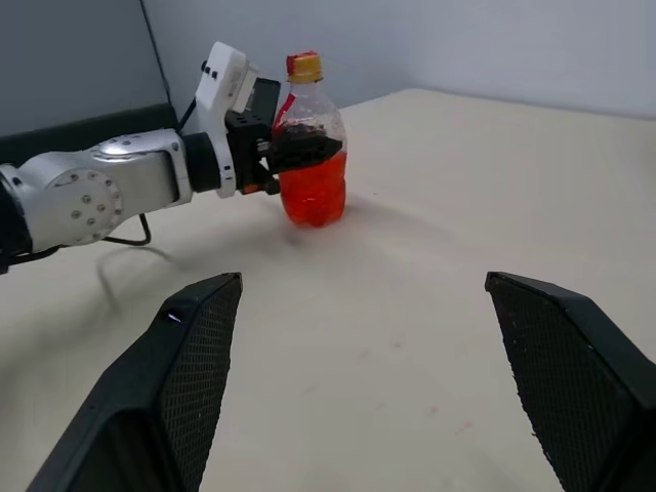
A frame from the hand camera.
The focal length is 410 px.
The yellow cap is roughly 3.0cm across.
